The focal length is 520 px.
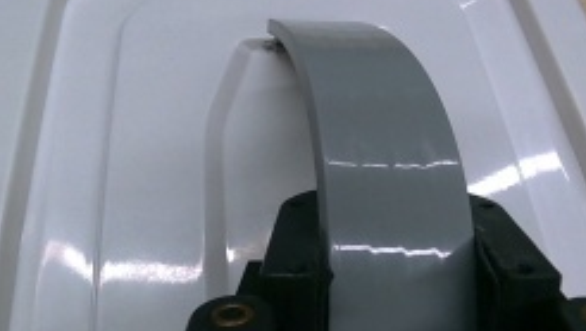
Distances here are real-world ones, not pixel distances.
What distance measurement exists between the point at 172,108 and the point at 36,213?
0.045m

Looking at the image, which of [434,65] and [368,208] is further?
[434,65]

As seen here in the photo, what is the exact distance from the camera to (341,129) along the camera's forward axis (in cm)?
9.0

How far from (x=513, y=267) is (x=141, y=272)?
91 millimetres

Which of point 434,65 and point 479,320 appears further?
point 434,65

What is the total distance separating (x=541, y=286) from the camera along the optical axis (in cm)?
7.0

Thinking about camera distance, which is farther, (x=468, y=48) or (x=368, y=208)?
(x=468, y=48)

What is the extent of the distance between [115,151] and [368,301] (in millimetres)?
95

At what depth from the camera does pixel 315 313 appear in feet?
0.241

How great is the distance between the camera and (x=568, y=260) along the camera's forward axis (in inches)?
4.98

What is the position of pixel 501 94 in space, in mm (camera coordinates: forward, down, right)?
(154, -22, 63)

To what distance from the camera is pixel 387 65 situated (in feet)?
0.332

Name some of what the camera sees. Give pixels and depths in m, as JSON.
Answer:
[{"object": "glossy white rectangular lid", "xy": [75, 163], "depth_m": 0.145}]

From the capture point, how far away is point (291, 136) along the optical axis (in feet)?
0.490

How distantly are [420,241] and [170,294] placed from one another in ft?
0.236

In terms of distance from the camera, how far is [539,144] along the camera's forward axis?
0.472 ft

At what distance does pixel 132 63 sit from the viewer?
0.162 m

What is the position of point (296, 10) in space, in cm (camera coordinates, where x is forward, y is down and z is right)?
(17.1, -4.9, 0.2)
